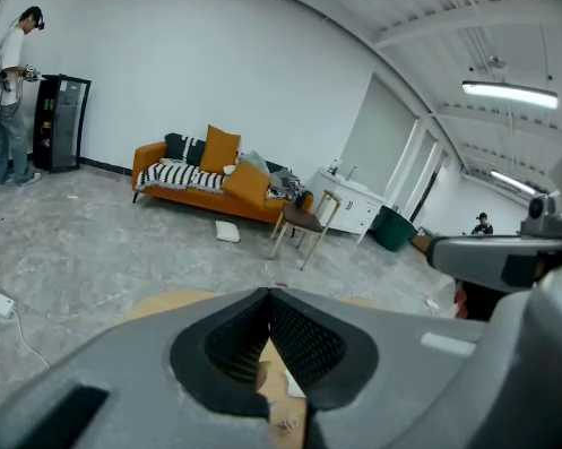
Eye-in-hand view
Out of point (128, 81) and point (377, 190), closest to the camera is point (128, 81).
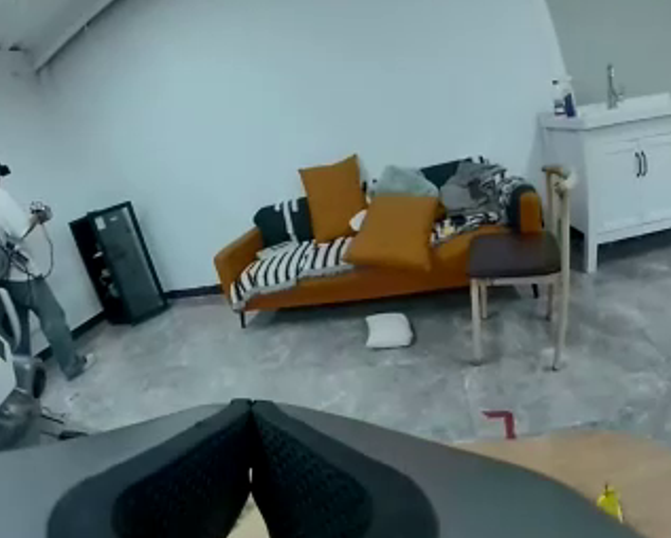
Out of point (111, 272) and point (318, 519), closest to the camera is point (318, 519).
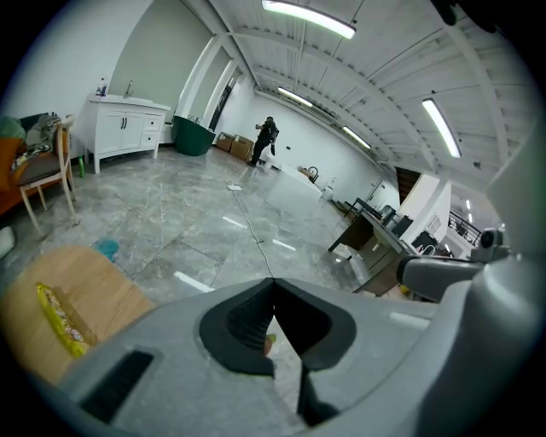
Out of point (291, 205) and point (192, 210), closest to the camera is point (192, 210).
